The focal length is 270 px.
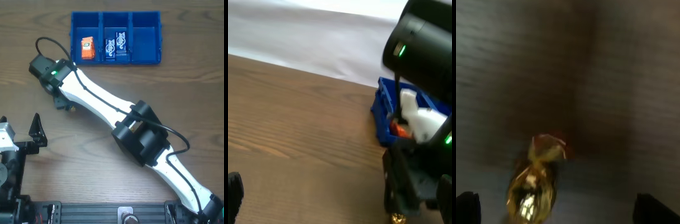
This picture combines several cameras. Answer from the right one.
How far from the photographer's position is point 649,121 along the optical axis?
127 millimetres

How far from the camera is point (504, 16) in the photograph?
111 mm

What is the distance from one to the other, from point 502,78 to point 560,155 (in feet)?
0.137

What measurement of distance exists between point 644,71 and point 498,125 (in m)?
0.070

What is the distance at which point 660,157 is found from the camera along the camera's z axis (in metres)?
0.132

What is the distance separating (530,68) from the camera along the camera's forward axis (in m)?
0.117

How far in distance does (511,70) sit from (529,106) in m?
0.017

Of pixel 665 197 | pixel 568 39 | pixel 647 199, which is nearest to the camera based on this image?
pixel 647 199

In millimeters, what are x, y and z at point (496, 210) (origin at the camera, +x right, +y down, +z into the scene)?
(-36, 48, 132)

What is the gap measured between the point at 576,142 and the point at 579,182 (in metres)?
0.021

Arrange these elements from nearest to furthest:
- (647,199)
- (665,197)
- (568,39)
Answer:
1. (647,199)
2. (568,39)
3. (665,197)

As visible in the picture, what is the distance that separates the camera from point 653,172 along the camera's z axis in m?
0.134

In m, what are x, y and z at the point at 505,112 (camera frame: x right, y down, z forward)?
(-0.028, 0.000, 0.121)

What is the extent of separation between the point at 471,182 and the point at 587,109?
0.065 m

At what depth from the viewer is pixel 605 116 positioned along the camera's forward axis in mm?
125

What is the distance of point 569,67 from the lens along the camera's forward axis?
0.119 m

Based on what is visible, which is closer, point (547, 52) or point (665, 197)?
point (547, 52)

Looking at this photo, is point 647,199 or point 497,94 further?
point 497,94

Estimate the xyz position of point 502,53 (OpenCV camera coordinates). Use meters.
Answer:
(-0.028, -0.025, 0.115)

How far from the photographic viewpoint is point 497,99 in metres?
0.119

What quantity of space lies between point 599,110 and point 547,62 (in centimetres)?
3.2

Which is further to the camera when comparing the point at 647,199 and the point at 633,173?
the point at 633,173

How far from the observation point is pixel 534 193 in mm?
104
